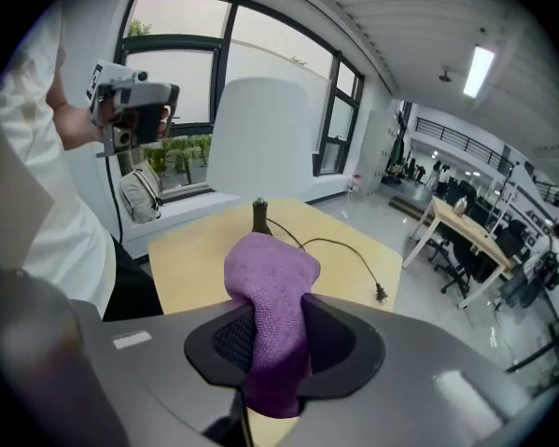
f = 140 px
**Question:** Need depth of the point at (348, 234) from the camera.
**Answer:** 46.7cm

**Question:** Distance of the point at (386, 208) from the lens?
**Answer:** 258.2cm

**Question:** Give the depth of the point at (370, 272) relative to the camera.
**Answer:** 33.3cm

**Question:** What's the range from the camera to the point at (238, 158)?
**Answer:** 17.9cm

**Question:** distance from camera to the point at (281, 155)?
**Answer:** 18.2cm

**Question:** Between the point at (391, 237) and the point at (407, 286), which is at greater depth?
**Answer:** the point at (391, 237)

